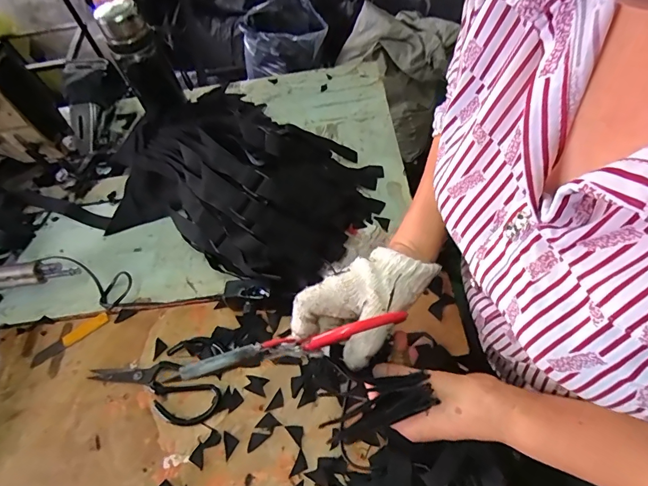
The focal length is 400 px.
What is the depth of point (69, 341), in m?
0.582
